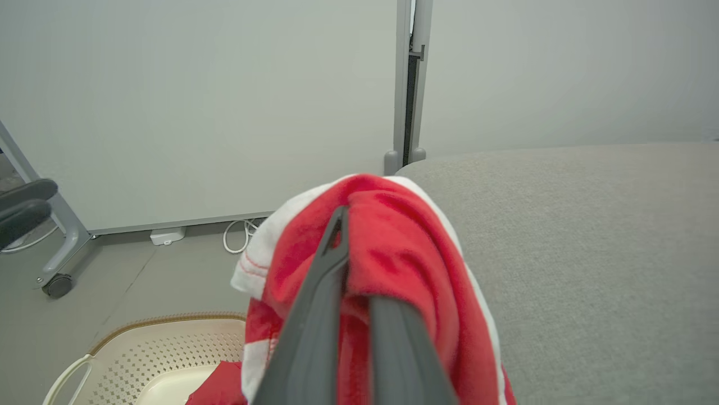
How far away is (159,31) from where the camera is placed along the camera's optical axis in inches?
21.45

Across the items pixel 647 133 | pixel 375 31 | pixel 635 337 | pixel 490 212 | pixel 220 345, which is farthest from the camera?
pixel 647 133

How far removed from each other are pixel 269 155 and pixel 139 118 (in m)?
0.309

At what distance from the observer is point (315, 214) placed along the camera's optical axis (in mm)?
99

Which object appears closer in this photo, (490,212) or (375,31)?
(490,212)

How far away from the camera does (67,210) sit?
2.445 ft

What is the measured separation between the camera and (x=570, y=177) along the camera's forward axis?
38.3 cm

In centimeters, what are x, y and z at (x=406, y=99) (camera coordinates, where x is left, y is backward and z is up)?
(-12.5, -69.5, 25.6)

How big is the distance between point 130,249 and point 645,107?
160.3 cm

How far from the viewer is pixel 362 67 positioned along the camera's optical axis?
0.631 m

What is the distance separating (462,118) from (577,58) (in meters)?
0.310

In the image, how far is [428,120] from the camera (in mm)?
723

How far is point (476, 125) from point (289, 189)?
1.804ft

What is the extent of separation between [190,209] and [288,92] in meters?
0.455

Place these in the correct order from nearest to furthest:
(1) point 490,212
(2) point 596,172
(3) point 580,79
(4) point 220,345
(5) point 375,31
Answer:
(1) point 490,212 → (2) point 596,172 → (4) point 220,345 → (5) point 375,31 → (3) point 580,79

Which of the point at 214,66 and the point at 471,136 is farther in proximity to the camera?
the point at 471,136

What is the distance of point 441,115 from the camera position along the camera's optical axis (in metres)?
0.718

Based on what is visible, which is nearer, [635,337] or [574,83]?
[635,337]

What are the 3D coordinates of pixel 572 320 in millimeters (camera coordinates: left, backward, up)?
(-175, -216, -98)

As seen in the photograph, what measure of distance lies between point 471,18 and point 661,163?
17.76 inches

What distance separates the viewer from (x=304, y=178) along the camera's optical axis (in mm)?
780

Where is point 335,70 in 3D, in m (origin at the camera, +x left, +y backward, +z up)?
(0.052, -0.629, 0.299)

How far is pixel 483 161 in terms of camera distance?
0.450 m
